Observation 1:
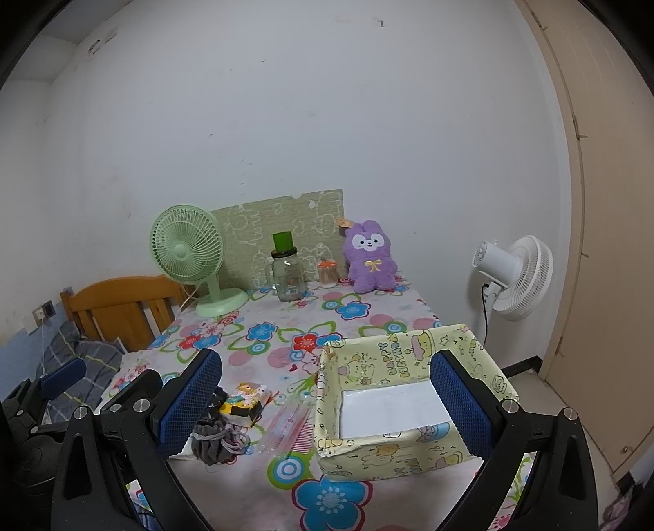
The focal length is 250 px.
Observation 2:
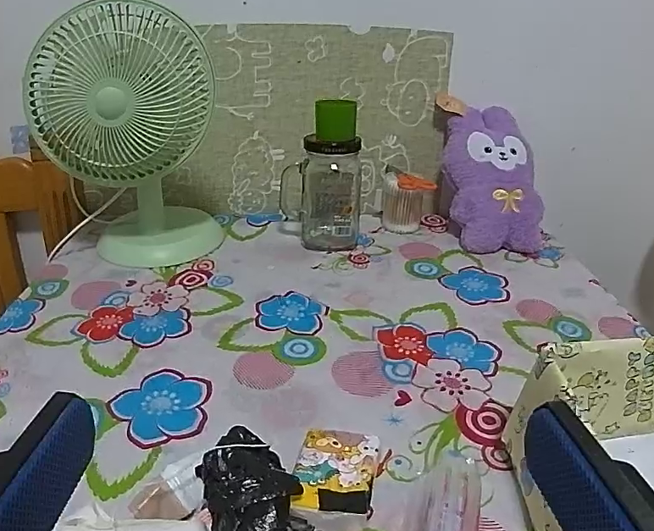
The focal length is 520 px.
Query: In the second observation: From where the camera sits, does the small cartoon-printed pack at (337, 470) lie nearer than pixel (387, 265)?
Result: yes
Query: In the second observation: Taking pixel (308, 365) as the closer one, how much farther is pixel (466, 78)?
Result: 27.4 centimetres
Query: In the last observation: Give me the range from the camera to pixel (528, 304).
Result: 54.9 centimetres
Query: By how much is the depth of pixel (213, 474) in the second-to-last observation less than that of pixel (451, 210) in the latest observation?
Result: 48.5 centimetres
